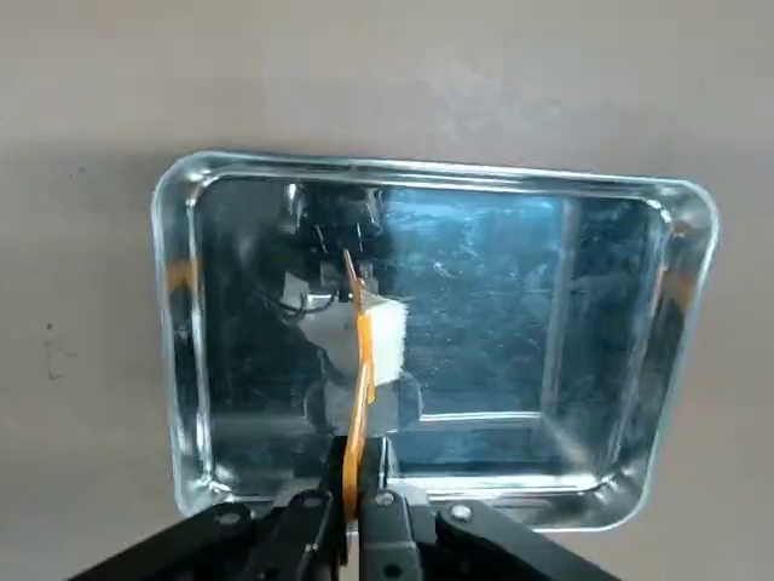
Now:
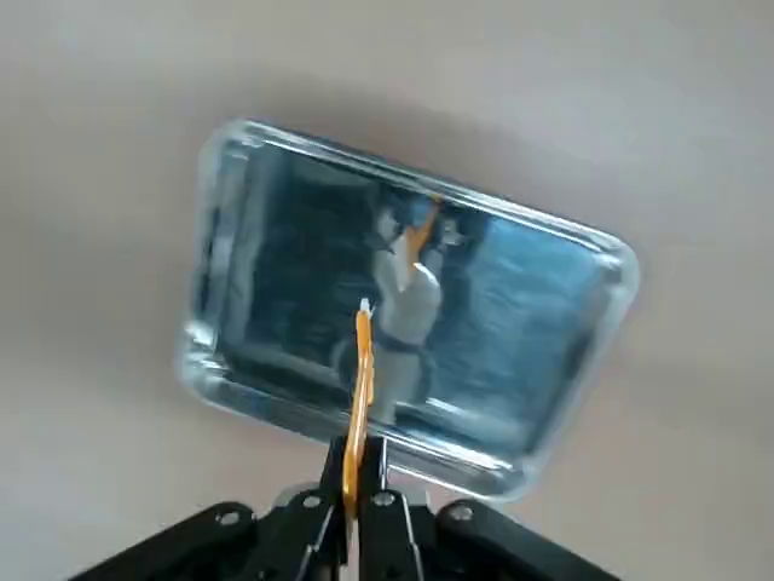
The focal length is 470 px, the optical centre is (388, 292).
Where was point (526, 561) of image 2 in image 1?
on the gripper
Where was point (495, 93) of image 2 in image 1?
[477, 44]
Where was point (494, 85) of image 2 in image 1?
[473, 34]
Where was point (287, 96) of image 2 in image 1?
[209, 110]
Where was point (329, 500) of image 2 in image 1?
on the gripper
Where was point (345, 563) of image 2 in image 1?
on the gripper
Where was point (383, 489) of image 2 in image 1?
on the gripper
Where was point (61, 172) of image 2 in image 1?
out of view
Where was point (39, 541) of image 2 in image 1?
out of view
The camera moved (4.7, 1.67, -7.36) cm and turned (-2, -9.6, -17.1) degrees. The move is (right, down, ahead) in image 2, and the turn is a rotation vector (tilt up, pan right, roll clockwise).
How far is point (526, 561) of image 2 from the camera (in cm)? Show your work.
Match in image 1: it moves with the camera, so can't triangulate
Estimated depth ≈ 8.6 cm
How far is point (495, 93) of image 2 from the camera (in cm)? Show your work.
Match in image 1: (477, 44)
Lens distortion: small
Without the rotation = (477, 44) rotated by (2, 9.6, 17.1) degrees = (643, 59)
Shift in x = 643 - 495 = 148 px
Pixels from centre = 643 - 388 = 255 px
Depth = (focal length × move right - pixels from centre × move ahead) / shift = (470 × 4.7 - 255 × (-7.36)) / 148 = (2209 - (-1876.8)) / 148 = 4085.8 / 148 = 27.6 cm
